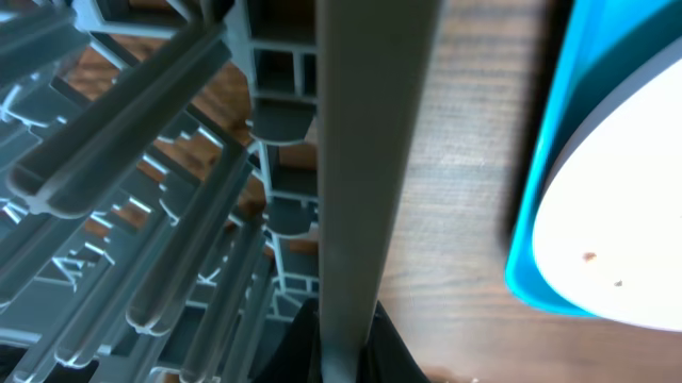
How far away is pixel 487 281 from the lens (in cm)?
22.0

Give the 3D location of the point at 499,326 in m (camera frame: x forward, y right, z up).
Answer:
(0.256, 0.117, -0.099)

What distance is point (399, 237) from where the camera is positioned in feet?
0.660

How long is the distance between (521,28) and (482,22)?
1.3 cm

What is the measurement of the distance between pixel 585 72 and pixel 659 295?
0.136 m

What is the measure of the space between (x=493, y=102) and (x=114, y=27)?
150 millimetres

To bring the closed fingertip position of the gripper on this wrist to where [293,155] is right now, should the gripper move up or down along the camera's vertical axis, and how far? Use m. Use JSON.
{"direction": "up", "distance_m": 0.051}

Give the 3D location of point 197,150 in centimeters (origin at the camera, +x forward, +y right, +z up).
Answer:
(17.8, -7.5, 2.2)

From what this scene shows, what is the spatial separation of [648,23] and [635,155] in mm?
47

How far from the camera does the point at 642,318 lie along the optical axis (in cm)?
18.1

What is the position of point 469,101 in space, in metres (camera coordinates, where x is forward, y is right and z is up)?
(0.136, 0.050, 0.036)

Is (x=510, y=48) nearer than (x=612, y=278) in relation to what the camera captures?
Yes

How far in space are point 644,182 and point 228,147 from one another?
17.8 centimetres

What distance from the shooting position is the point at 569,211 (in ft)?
0.474

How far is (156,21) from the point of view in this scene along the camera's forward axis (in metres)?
0.132

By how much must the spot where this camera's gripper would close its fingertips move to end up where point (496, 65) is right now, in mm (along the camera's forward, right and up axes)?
(30, 57, 80)

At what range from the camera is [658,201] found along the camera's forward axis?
143 millimetres

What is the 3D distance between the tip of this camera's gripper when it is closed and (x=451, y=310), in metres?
0.182

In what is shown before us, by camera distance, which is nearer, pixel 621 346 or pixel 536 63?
pixel 536 63

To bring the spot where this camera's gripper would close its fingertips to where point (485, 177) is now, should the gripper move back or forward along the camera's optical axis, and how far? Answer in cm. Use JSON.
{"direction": "forward", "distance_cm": 6.6}

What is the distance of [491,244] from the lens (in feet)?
0.635

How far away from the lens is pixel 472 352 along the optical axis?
29.5 cm

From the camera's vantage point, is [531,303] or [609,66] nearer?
[609,66]

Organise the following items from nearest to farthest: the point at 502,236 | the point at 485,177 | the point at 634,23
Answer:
the point at 634,23, the point at 485,177, the point at 502,236

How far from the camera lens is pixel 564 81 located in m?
0.107

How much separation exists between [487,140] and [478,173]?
19mm

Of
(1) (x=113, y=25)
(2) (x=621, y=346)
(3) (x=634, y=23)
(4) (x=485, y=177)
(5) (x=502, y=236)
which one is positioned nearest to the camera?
(3) (x=634, y=23)
